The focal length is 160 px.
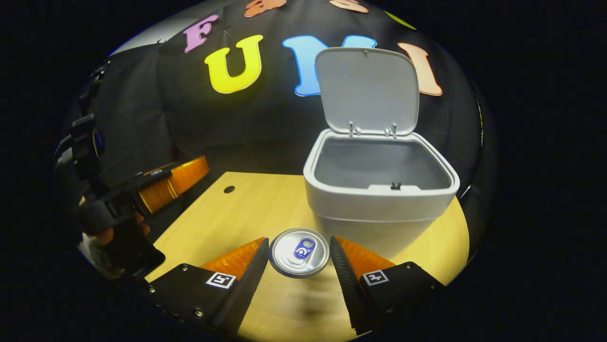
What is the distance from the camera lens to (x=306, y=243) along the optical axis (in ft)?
0.398

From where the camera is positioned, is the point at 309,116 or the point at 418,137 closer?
the point at 418,137

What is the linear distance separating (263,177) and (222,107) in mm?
392

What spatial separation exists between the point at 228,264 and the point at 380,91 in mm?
331

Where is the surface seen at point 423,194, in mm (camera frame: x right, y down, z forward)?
(121, 21, 108)

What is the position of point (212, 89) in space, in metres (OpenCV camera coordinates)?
(-0.365, -0.416, 0.464)

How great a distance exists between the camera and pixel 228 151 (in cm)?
63.7

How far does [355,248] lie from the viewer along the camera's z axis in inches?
4.38

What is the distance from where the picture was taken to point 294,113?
48.8 centimetres

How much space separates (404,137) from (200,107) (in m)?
0.776

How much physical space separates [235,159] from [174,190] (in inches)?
22.62

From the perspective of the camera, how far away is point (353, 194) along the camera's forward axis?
0.129 metres

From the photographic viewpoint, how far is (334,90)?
0.727ft

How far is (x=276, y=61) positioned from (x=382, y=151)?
0.478 metres

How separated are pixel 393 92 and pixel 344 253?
28.7cm

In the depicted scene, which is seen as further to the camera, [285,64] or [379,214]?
[285,64]

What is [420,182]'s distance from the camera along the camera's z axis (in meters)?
0.213

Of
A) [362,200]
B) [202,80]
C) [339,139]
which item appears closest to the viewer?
[362,200]

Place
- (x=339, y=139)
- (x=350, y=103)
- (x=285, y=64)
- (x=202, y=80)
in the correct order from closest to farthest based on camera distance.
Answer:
(x=350, y=103), (x=339, y=139), (x=285, y=64), (x=202, y=80)

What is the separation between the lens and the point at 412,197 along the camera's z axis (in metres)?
0.112

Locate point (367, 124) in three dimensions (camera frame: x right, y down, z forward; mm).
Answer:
(132, -110, 252)

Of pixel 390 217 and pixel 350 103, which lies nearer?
pixel 390 217

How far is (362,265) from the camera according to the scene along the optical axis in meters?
0.083
